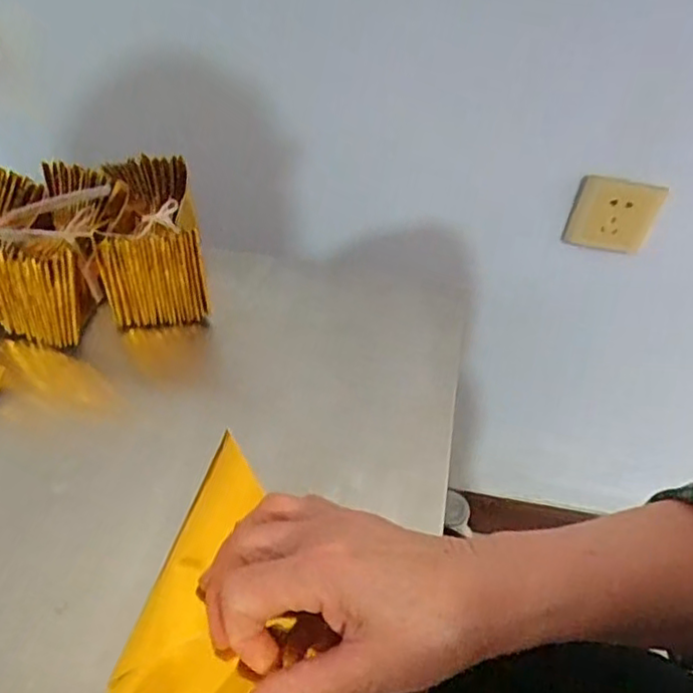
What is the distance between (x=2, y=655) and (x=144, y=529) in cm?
8.4

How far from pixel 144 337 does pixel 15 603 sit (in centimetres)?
18.8

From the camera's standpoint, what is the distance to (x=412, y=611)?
27.1 centimetres

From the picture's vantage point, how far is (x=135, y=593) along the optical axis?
0.331 meters

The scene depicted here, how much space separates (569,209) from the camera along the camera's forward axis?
71.8cm

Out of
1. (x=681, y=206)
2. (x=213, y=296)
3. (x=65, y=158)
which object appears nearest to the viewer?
(x=213, y=296)

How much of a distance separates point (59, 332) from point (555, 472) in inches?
31.33

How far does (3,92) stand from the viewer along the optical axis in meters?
0.750

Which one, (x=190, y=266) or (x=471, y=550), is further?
(x=190, y=266)

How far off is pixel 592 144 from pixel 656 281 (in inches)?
9.97

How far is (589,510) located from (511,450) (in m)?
0.202

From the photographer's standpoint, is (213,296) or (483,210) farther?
(483,210)

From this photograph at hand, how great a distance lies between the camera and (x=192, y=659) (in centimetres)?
30.3

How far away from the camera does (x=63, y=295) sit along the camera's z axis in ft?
1.347

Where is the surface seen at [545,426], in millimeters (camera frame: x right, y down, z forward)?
(283, 113, 931)

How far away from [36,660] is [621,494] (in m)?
0.922

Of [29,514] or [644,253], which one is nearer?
[29,514]

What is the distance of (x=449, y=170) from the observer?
68.6cm

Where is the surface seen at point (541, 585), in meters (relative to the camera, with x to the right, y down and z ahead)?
(0.085, 0.103, 0.284)

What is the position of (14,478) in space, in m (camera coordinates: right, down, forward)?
(-0.190, 0.076, 0.377)

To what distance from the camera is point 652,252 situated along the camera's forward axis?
0.745 meters

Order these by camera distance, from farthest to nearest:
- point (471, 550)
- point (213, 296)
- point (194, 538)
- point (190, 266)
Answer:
point (213, 296)
point (190, 266)
point (194, 538)
point (471, 550)

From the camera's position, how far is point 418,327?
461 millimetres
